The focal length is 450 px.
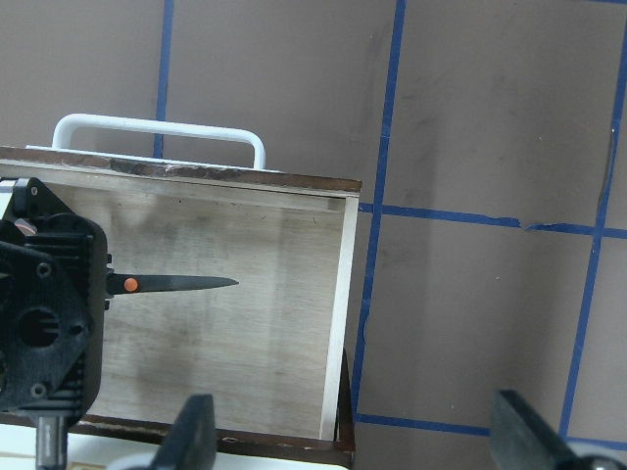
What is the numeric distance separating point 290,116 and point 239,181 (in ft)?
0.635

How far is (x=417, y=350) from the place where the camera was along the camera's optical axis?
19.89 inches

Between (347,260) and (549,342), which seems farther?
(549,342)

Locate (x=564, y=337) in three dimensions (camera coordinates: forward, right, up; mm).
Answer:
(498, 270, -116)

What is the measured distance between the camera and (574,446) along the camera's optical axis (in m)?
0.511

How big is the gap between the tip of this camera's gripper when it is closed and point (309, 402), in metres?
0.225

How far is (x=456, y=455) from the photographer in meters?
0.515

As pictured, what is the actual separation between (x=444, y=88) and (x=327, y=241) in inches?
8.96

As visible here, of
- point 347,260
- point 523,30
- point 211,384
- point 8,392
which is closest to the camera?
point 8,392

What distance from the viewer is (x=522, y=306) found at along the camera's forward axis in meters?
0.496

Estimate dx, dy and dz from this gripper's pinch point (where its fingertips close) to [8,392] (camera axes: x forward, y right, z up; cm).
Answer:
(1.2, -12.9, -0.1)

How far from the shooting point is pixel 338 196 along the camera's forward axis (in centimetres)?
33.1

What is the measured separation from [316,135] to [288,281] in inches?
7.31

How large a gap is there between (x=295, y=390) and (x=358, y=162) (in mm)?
244

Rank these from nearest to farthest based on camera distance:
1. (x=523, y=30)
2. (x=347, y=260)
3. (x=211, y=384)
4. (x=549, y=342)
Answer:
(x=347, y=260)
(x=211, y=384)
(x=523, y=30)
(x=549, y=342)

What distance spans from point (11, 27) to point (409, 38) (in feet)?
1.404

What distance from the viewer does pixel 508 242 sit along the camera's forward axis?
1.609 feet

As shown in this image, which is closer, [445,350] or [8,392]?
[8,392]

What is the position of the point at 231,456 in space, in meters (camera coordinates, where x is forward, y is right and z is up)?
(0.305, -0.059, -0.152)

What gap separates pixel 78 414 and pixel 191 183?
7.41 inches

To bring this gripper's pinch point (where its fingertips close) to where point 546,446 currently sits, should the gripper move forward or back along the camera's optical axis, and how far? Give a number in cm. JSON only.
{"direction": "back", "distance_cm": 4.8}

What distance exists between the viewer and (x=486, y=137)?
48.0 cm

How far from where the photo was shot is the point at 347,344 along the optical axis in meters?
0.507

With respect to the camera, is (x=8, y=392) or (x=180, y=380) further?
(x=180, y=380)

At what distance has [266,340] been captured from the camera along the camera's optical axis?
1.219 ft

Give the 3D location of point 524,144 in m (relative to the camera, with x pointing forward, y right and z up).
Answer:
(0.480, 0.218, 0.093)

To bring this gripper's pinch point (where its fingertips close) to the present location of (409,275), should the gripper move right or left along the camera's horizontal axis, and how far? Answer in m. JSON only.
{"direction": "right", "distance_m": 0.088}
